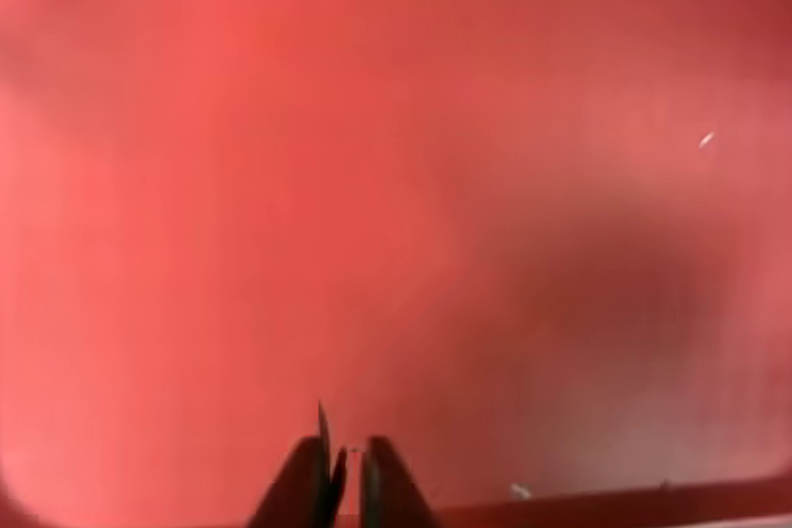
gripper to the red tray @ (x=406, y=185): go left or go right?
right
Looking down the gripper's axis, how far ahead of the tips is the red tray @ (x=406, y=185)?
0.163 meters
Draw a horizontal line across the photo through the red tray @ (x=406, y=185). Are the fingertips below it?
yes
